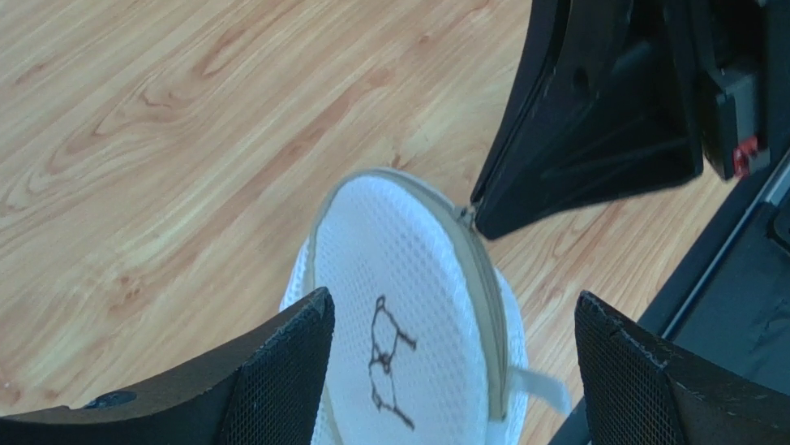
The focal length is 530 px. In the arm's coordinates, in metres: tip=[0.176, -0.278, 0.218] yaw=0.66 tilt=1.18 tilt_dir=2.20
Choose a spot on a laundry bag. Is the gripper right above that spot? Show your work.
Laundry bag: pixel (432, 381)
Where the gripper would land: (444, 323)
Offset right in the picture: about -0.003 m
Offset up in the picture: about -0.019 m
Picture right, in the arm's axes = (cos(yaw), sin(yaw)) = (cos(0.66), sin(0.66)) = (0.790, 0.613)
Picture up, in the arm's axes = (-sin(yaw), cos(yaw)) = (-0.613, 0.790)
Move = offset right * picture right + offset up * picture up = -0.003 * (0.790, 0.613) + (-0.019) * (-0.613, 0.790) = (0.009, -0.017) m
Goal = tip + move = (0.176, -0.278) + (0.009, -0.017) = (0.185, -0.295) m
Length of the move = sqrt(0.009^2 + (-0.017)^2) = 0.019 m
Lined up (within 0.02 m)? 0.019 < 0.02, so yes
